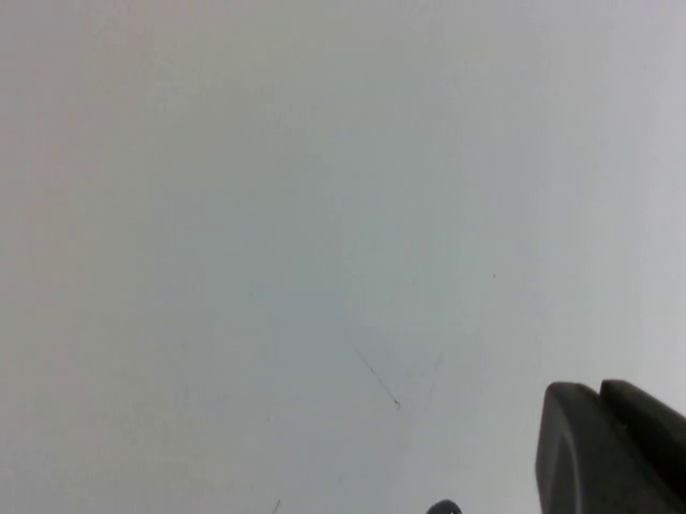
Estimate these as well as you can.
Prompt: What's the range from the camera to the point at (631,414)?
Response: 98 millimeters

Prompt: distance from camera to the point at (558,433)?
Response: 101 millimeters

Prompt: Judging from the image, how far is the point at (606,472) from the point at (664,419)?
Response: 22 millimeters

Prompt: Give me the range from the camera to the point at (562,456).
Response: 99 millimeters

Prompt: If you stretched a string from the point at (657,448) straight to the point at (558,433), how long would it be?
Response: 15 millimeters

